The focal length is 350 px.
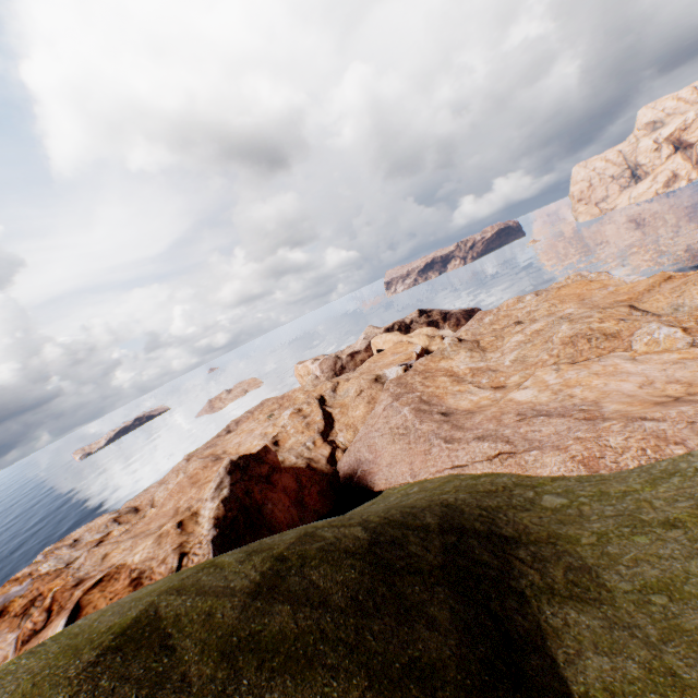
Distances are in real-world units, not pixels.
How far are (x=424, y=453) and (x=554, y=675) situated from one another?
2115cm

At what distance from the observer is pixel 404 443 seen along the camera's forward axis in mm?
32625

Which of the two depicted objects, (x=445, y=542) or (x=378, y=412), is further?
(x=378, y=412)

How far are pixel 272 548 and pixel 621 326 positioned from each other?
3409cm

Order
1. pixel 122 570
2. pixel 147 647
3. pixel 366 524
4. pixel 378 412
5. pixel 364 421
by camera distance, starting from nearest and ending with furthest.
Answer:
pixel 147 647
pixel 366 524
pixel 122 570
pixel 378 412
pixel 364 421

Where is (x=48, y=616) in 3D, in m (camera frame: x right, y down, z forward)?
(-14.62, 13.03, 16.98)

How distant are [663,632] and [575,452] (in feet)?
40.2

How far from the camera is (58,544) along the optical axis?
37156 mm

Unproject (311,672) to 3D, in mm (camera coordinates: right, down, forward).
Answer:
(-758, 6511, 7027)

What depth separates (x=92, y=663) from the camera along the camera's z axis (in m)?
6.80

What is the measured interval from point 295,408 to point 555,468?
131 feet

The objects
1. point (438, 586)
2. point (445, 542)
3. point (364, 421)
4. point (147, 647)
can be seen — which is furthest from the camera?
point (364, 421)

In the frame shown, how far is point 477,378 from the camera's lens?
1497 inches

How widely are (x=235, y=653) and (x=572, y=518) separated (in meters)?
14.0

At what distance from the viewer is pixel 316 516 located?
27.7 meters

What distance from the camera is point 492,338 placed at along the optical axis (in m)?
48.0

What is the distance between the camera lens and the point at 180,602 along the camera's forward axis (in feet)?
27.6

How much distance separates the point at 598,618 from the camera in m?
9.14

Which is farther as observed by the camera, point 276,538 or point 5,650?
point 5,650

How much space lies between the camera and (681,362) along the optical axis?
2403 centimetres

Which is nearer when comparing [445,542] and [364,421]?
[445,542]

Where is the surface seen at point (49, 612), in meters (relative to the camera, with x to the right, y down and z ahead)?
(-14.69, 12.92, 17.12)

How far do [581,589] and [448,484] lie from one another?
12.3 metres
